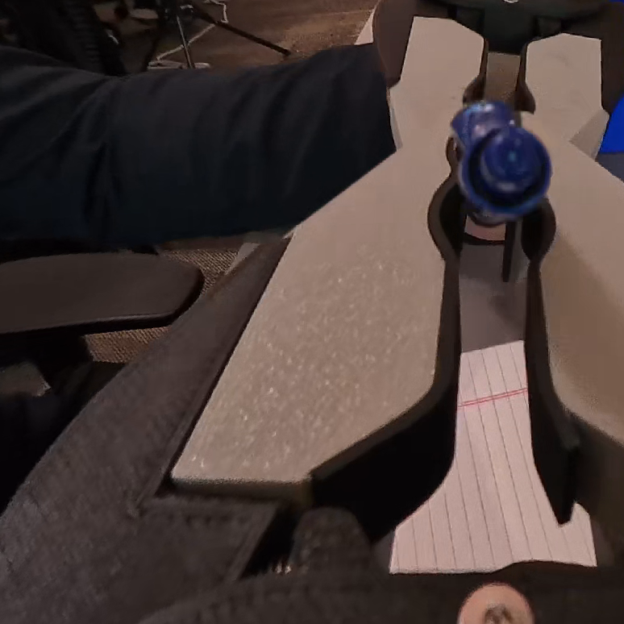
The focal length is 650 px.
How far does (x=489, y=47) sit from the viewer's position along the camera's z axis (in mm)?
214

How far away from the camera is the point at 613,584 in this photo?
2.07 inches

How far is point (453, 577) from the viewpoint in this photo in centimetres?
5.7

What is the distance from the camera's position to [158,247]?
1711mm

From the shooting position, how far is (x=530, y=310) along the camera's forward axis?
0.086 metres

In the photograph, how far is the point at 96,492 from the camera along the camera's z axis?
76 mm
